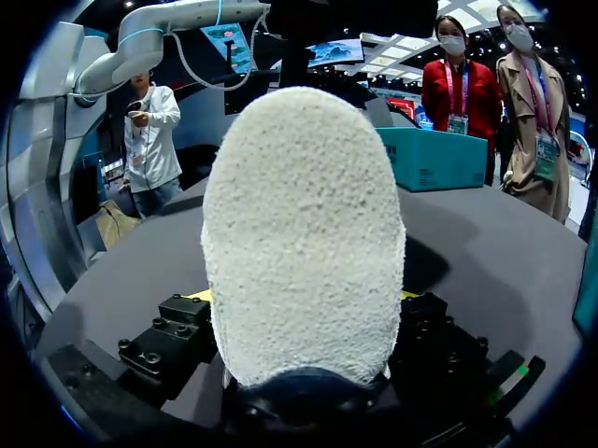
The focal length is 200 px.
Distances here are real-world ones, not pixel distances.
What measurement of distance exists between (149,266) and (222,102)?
105.74 inches

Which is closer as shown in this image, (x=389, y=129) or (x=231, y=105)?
(x=389, y=129)

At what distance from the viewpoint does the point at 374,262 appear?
0.175 ft

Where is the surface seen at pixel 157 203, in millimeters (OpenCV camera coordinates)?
(-920, -78, 999)

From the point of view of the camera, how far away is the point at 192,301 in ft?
0.249

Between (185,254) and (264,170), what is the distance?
23.1 cm

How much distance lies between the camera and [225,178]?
0.054 metres

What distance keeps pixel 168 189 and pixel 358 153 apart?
130.4 cm

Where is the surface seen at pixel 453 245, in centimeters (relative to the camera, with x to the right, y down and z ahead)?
(18.4, 3.8, 19.0)

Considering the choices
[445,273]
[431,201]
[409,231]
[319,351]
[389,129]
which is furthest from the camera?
[389,129]

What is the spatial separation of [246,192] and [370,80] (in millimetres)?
6368

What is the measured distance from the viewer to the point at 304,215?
0.169ft

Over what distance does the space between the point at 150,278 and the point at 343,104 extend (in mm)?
248

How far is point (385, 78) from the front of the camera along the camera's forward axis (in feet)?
15.064

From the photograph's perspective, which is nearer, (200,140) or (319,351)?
(319,351)

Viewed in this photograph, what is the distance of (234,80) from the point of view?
2.085 m

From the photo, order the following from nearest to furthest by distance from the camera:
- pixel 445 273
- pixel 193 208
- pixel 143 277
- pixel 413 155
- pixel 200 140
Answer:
pixel 445 273, pixel 143 277, pixel 413 155, pixel 193 208, pixel 200 140

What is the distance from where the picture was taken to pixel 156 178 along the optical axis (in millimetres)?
946

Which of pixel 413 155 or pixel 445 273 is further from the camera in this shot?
pixel 413 155

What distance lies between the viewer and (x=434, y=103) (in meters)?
0.704

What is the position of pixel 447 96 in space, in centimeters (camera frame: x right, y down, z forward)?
(65.9, -54.7, 60.5)

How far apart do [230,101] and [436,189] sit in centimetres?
278.5

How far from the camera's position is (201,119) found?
2194mm
